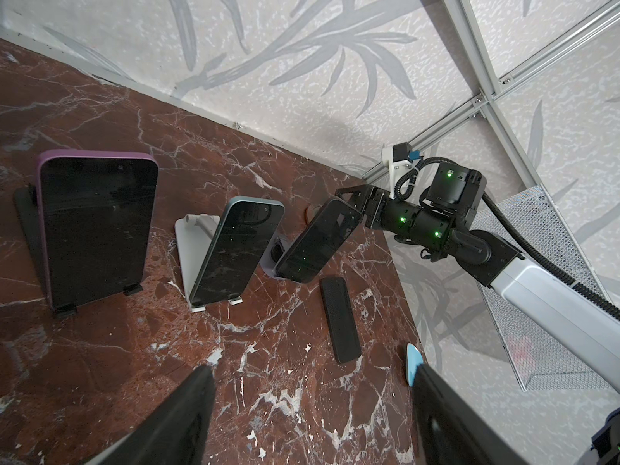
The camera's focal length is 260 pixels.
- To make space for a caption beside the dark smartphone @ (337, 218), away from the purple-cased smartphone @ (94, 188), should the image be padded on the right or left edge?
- right
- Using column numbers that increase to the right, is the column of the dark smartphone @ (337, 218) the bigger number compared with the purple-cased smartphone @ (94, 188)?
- yes
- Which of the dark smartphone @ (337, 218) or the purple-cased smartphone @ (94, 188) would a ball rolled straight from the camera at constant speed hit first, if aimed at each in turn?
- the purple-cased smartphone
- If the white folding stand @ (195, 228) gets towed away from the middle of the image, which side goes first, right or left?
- left
